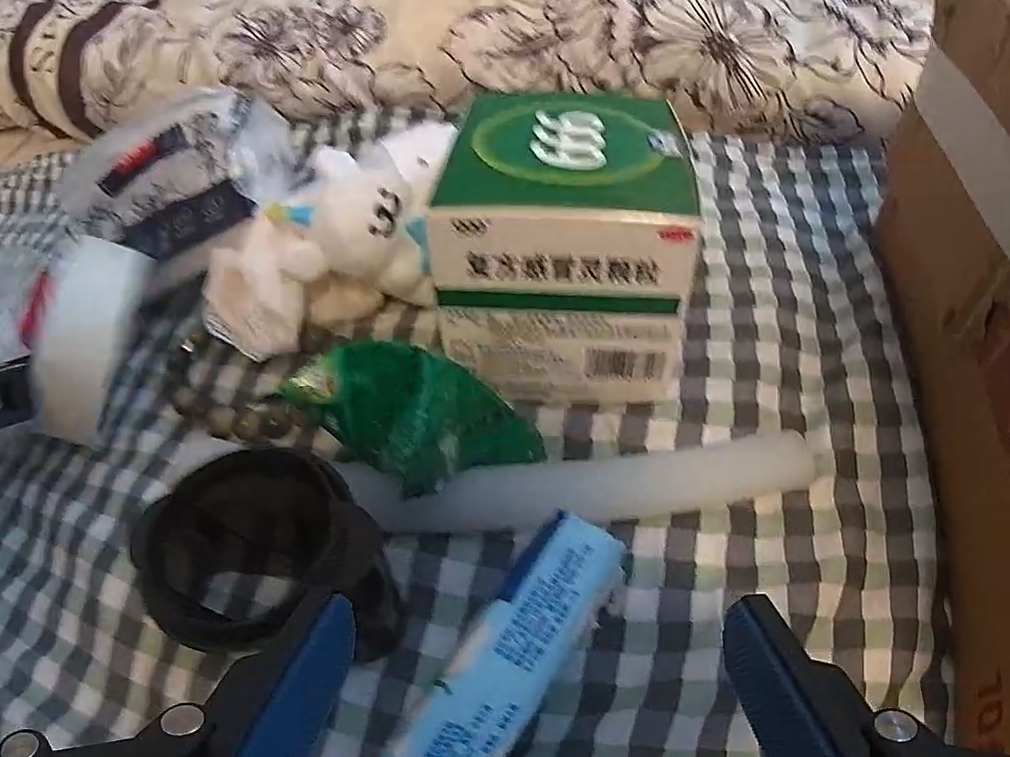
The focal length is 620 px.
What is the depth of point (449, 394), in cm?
17.3
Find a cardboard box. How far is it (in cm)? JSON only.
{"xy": [566, 213], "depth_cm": 15.5}
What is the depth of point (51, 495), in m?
0.188
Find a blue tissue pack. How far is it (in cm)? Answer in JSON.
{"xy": [471, 717], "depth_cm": 11.0}
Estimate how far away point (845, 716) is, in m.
0.074
